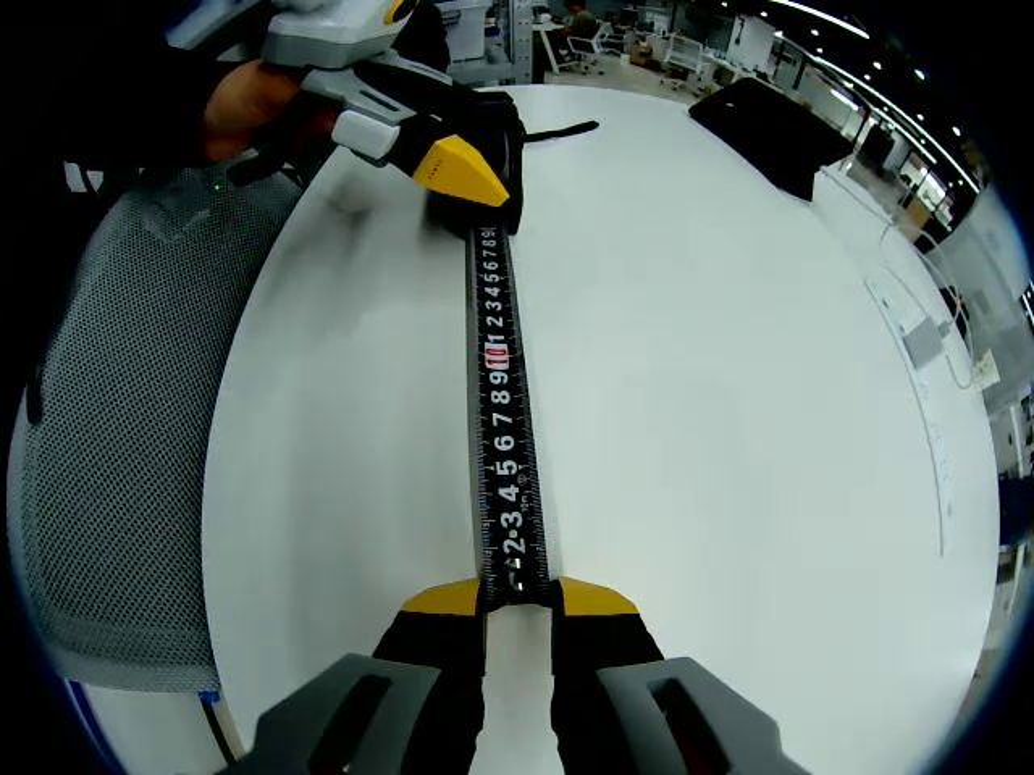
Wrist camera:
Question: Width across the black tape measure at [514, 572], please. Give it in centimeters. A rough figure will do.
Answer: 2 cm

